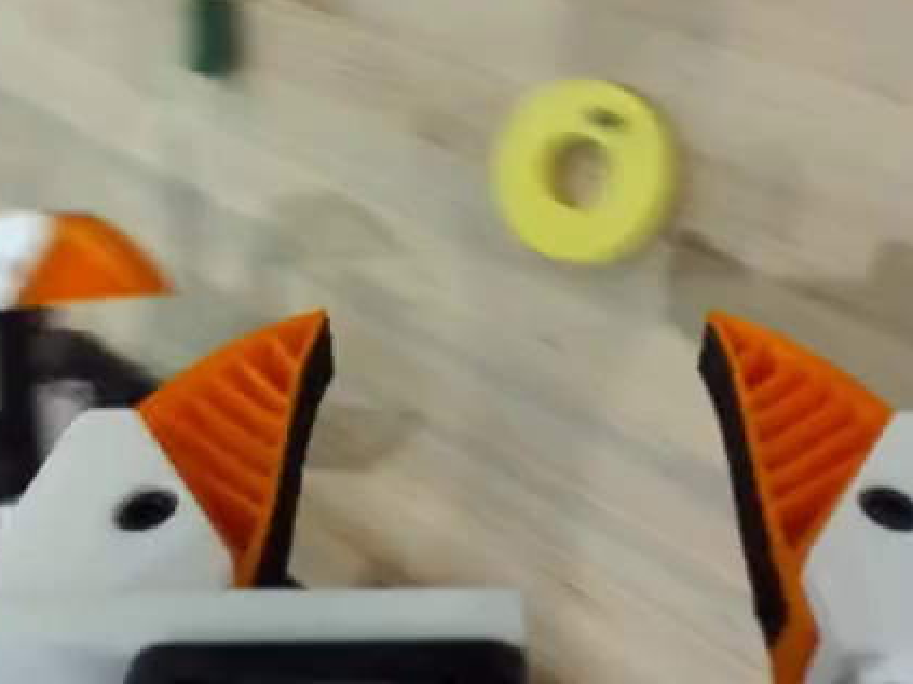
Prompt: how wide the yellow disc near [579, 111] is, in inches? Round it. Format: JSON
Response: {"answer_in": 4}

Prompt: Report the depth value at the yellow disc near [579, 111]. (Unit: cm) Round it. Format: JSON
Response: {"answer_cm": 38}

